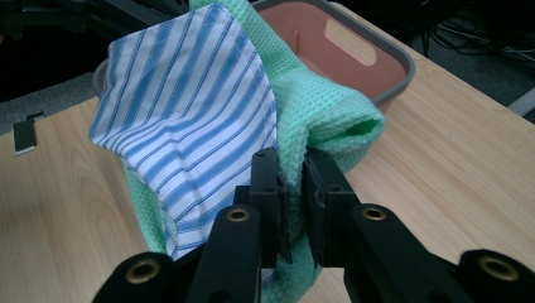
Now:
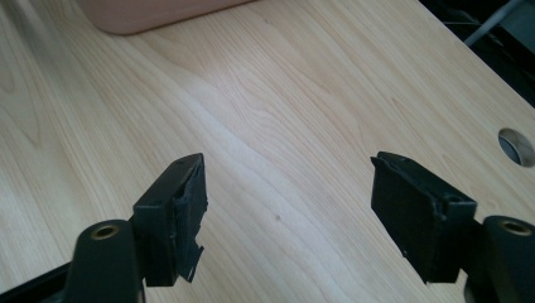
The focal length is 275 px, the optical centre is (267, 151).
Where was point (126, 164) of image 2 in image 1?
out of view
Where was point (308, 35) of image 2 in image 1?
[390, 191]
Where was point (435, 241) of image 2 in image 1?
on the gripper
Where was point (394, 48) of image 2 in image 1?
[493, 185]
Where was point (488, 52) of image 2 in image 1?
out of view
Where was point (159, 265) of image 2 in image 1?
on the gripper
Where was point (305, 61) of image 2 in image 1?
hidden
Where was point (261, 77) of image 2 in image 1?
hidden
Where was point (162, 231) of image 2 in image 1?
on the gripper
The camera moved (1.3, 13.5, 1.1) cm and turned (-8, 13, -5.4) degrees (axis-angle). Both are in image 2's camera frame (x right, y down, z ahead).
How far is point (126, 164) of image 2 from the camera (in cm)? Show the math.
In image 1: out of view, so can't triangulate
Depth by eye ~ 19.3 cm
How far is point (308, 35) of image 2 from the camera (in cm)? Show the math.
In image 1: (390, 191)
Lens distortion: small
With the camera's turn undone = (390, 191) rotated by (8, -13, 5.4) degrees = (318, 158)
Disparity in y = 158 - 35 = 123 px
Pixels from centre = 158 - 151 = 7 px
Depth = (focal length * move down - pixels from centre * move ahead) / disparity = (275 * 13.5 - 7 * 1.1) / 123 = (3712.5 - 7.7) / 123 = 3704.8 / 123 = 30.1 cm
